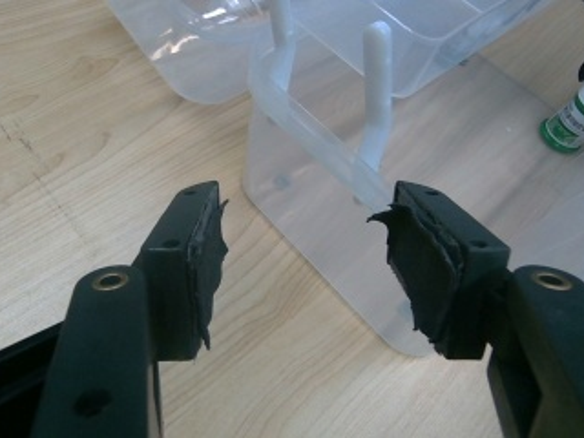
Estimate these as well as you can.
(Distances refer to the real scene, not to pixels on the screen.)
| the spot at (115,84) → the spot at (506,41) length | 0.404 metres |
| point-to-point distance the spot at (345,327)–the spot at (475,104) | 0.253 metres |
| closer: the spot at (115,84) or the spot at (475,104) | The spot at (115,84) |
